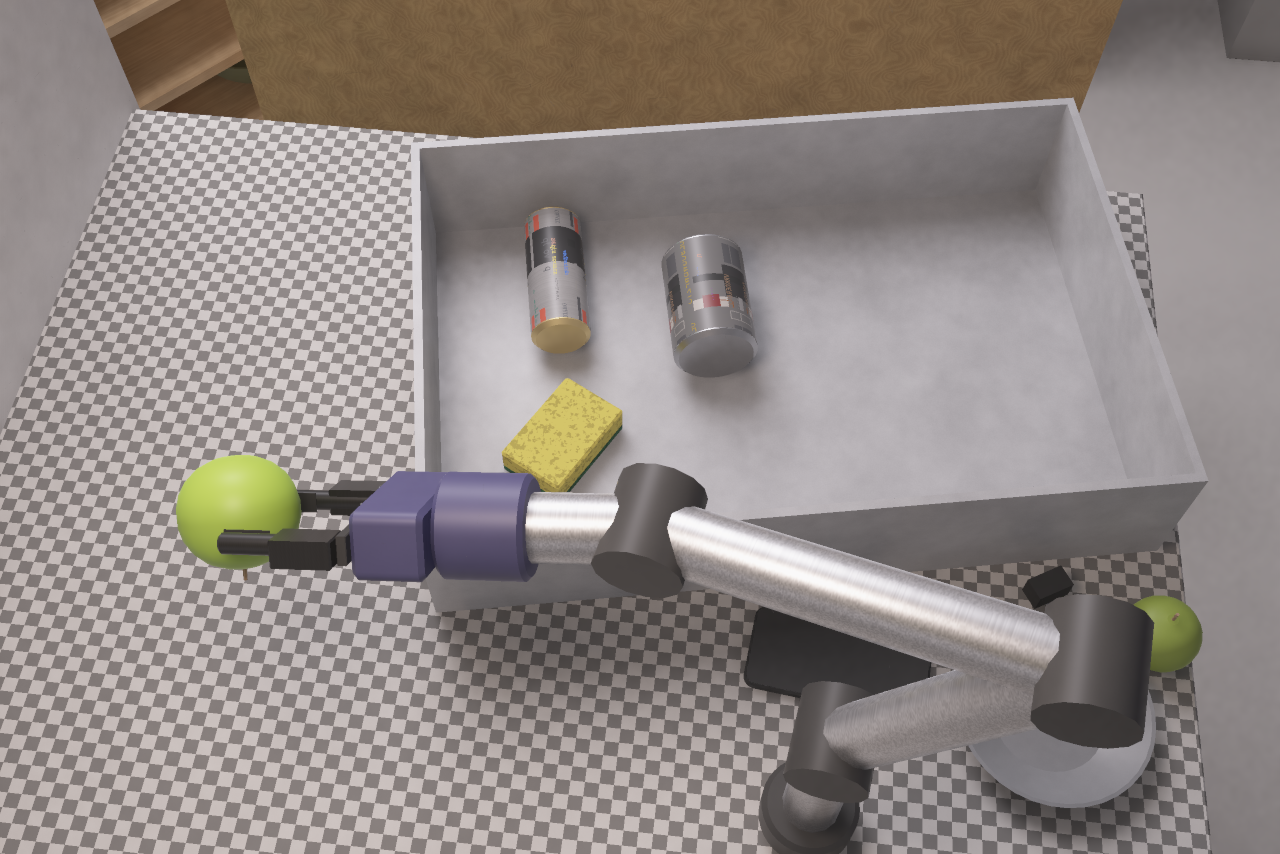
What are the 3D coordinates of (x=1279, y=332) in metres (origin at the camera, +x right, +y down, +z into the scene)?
(0.993, -0.147, 2.142)

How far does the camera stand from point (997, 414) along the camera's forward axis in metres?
1.22

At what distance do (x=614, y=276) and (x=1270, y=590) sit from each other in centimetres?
115.3

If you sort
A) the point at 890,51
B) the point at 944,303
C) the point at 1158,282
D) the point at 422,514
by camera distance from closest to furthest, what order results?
the point at 422,514, the point at 944,303, the point at 890,51, the point at 1158,282

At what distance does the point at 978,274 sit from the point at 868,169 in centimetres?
14.3

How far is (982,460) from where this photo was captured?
46.94 inches

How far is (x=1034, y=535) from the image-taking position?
1103mm

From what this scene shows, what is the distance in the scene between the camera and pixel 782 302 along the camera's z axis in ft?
4.20

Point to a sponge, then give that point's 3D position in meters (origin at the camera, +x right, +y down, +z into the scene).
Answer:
(563, 437), at (-0.065, 0.009, 1.170)

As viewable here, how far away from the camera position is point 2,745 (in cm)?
106.1

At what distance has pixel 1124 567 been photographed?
114.3 cm

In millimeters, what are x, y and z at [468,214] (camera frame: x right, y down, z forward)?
(-162, -200, 1302)

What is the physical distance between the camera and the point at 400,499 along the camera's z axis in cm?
80.5

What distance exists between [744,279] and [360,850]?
1.882ft

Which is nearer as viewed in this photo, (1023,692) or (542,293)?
(1023,692)

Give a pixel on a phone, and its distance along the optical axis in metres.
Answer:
[821,657], 1.092 metres

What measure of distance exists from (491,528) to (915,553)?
447 millimetres

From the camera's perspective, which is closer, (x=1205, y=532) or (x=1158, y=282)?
(x=1205, y=532)

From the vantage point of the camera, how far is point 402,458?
1.20 meters
